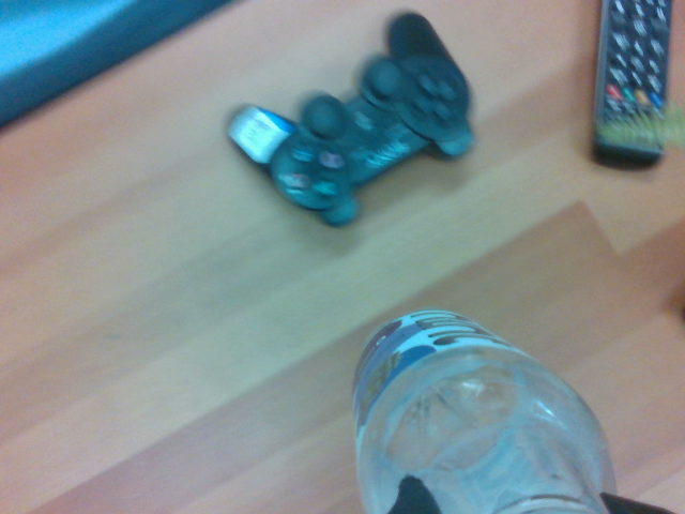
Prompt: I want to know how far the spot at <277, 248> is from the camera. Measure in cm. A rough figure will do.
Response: about 41 cm

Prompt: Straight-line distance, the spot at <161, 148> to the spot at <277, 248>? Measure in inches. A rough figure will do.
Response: about 4 in

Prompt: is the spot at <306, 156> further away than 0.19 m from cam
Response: yes

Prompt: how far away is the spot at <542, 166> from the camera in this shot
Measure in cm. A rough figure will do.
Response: about 42 cm

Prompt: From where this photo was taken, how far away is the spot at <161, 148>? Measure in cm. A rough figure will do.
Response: about 41 cm

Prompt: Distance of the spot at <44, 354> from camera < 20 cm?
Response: no

